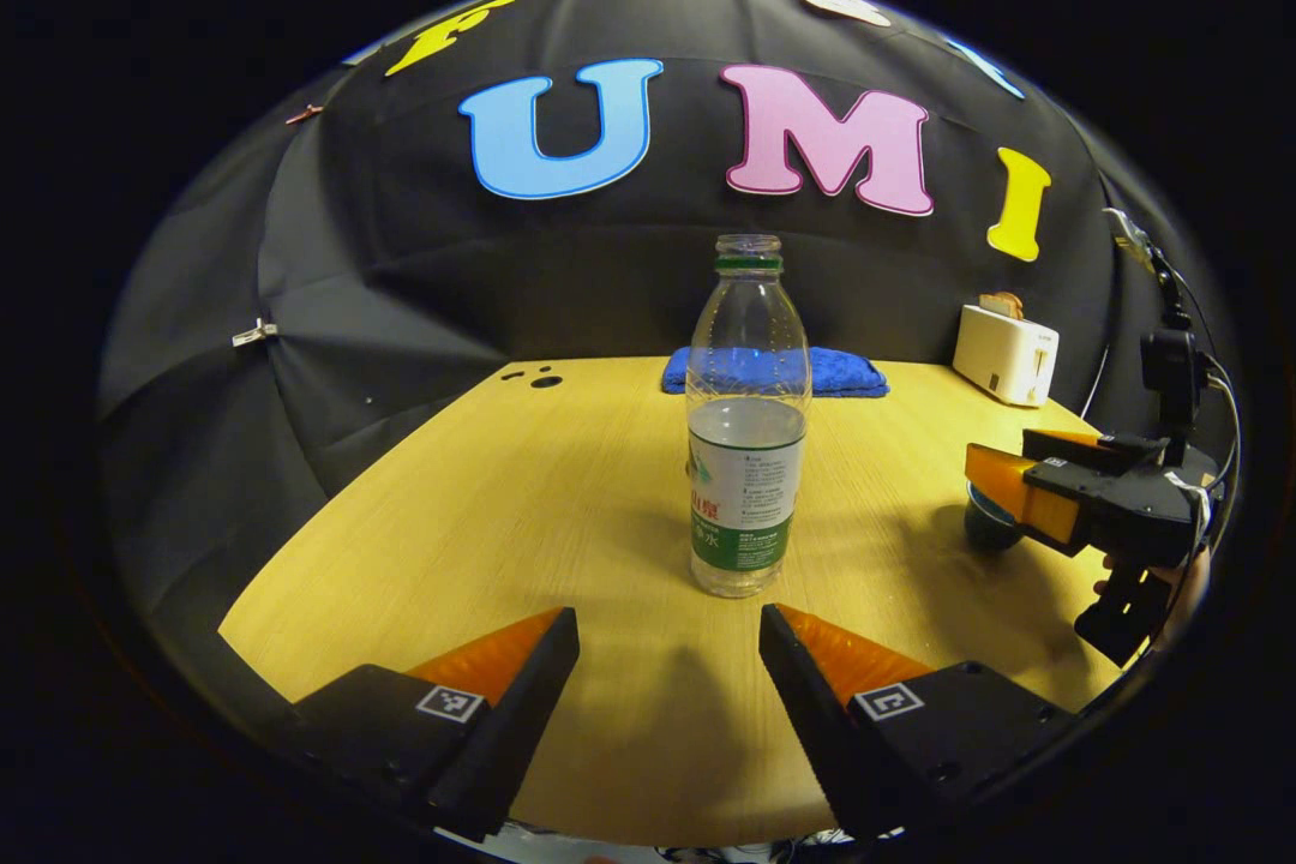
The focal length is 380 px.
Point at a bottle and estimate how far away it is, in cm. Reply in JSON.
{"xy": [750, 364], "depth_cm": 14.9}
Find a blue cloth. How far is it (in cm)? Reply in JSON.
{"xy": [846, 376], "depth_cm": 49.5}
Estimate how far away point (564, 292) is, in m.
0.57
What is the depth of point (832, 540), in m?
0.26
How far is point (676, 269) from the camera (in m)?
0.54
